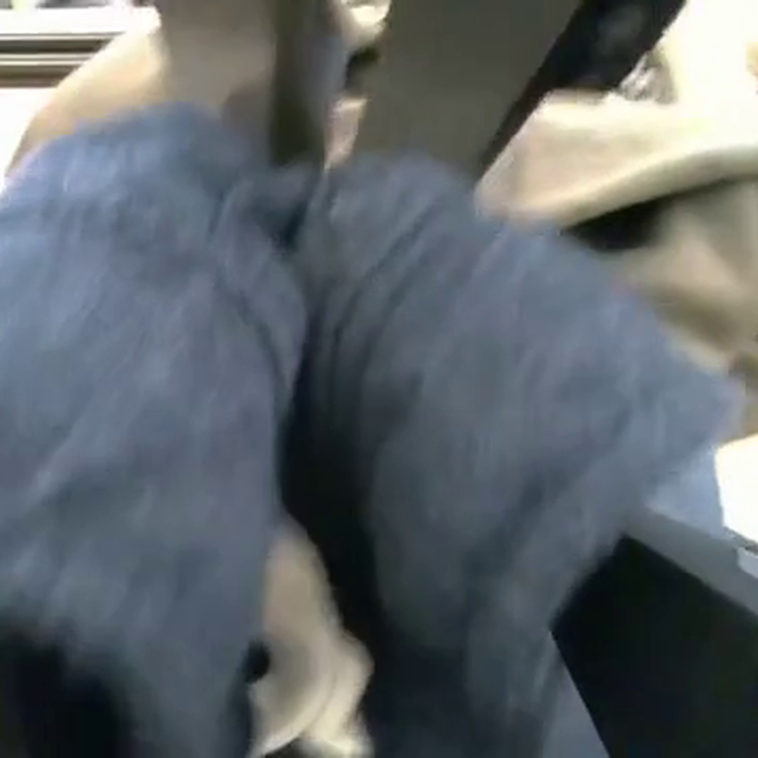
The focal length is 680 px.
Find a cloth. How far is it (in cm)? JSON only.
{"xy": [5, 470], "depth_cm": 5.8}
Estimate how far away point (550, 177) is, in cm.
23.1
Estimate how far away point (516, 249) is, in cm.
7.5
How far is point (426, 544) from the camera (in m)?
0.069
